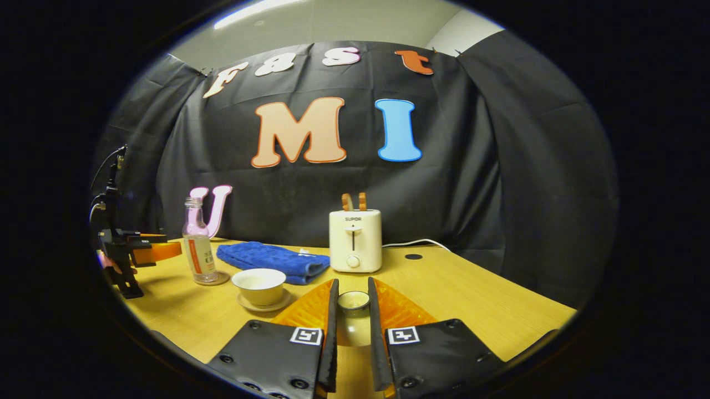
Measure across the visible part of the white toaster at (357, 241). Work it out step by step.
Real size ≈ 12.8 cm
Opposite edges: (329, 241), (381, 241)
Size in the image = 381 - 329 = 52 px
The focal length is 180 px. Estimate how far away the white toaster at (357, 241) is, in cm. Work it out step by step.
Depth = focal length * real size / size in the image = 180 * 12.8 / 52 = 44.3 cm
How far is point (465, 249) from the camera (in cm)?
59.8
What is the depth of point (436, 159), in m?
0.604
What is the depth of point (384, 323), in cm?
7.2
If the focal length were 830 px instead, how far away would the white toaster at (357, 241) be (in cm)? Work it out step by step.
Depth = focal length * real size / size in the image = 830 * 12.8 / 52 = 204.3 cm
